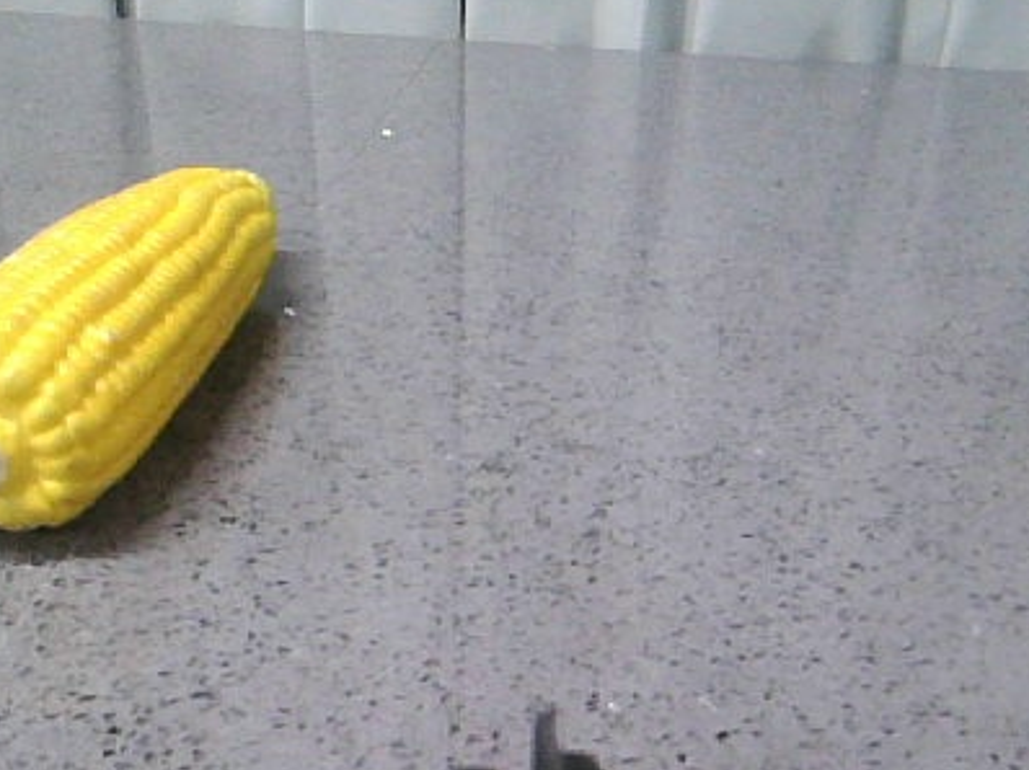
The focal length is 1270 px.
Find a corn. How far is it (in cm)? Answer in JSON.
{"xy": [34, 386], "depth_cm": 25.2}
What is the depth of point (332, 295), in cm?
39.5
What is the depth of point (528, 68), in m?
0.68
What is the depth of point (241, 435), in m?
0.32
